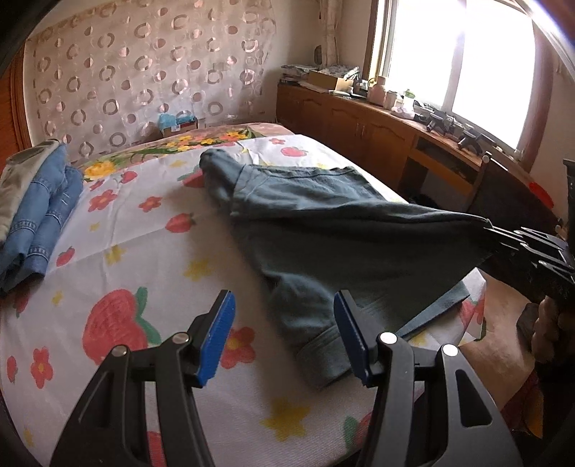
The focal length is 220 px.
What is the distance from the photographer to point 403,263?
17.0cm

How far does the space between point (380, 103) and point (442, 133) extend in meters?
0.543

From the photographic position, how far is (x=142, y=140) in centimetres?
150.6

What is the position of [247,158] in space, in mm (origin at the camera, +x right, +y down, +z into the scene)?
(-66, -137, 357)

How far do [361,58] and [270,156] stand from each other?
1866mm

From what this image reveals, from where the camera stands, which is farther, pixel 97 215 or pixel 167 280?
pixel 97 215

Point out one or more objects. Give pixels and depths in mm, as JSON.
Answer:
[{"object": "white strawberry sheet", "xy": [143, 222], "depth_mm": 222}]

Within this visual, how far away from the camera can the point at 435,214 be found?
157mm

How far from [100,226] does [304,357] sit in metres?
0.281

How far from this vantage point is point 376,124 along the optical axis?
1.191 metres

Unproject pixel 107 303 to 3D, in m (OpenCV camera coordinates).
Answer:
(-0.161, 0.058, 0.144)

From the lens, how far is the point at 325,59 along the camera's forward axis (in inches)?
60.48

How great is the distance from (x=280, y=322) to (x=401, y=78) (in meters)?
2.040

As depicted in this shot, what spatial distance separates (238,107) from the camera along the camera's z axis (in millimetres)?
1773

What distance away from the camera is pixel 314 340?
0.131 m

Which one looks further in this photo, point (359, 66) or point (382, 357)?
point (359, 66)

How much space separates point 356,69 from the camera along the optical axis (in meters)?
1.411

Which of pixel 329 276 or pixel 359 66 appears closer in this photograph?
pixel 329 276
